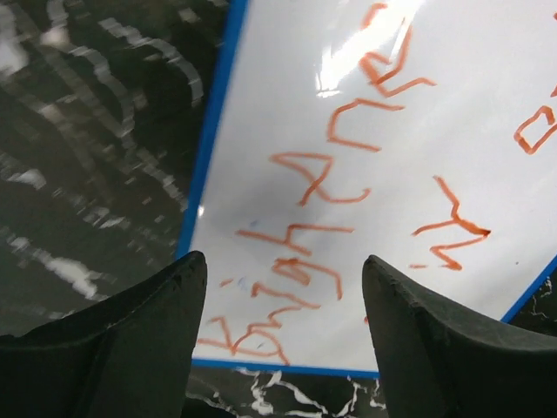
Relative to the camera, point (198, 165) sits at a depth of 158 mm.
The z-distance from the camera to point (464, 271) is 208 mm.
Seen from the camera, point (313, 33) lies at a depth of 134 mm.
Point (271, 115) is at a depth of 149 mm.
